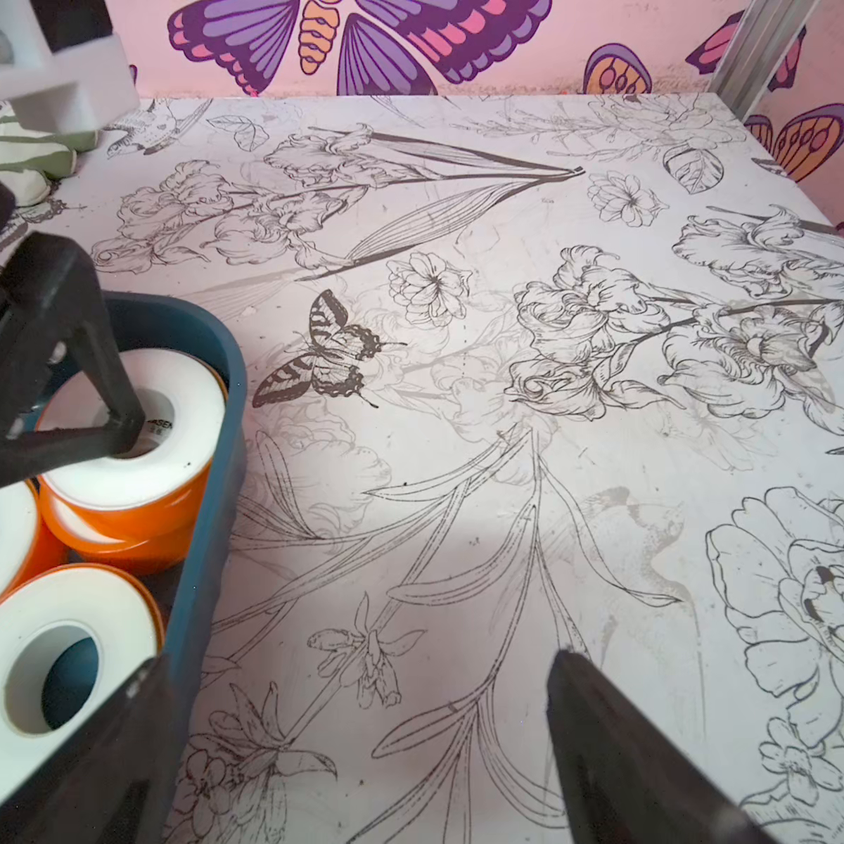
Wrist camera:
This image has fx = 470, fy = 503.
Does the storage box located at column 209, row 527 appear somewhere other than right of the photo's centre?
=> yes
If arms enter from the left and right edges of the photo and the nearer arm always does the grasp, should the right arm take the storage box located at column 209, row 527?
=> no
